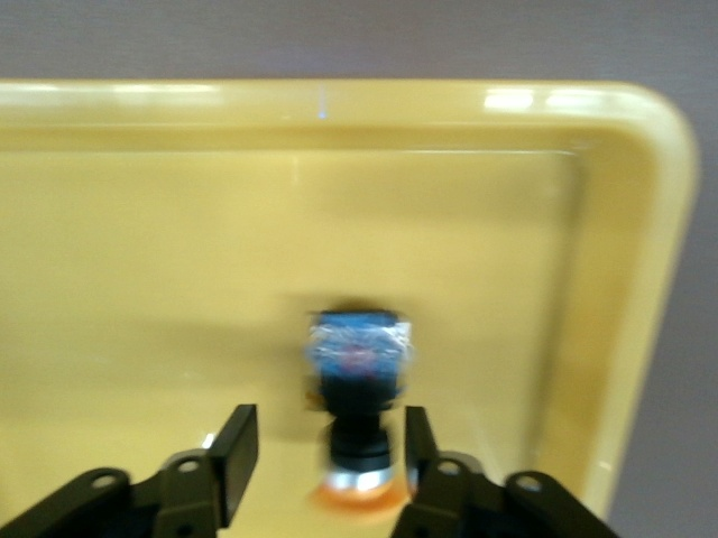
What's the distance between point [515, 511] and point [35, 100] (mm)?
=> Around 190 mm.
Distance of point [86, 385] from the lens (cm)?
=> Close to 20.1 cm.
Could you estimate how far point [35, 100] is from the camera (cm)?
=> Roughly 14.5 cm.
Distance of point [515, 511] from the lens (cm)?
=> Somewhere near 10.0 cm.
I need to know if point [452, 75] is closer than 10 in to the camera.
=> Yes.
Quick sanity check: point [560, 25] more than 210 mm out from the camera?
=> No.
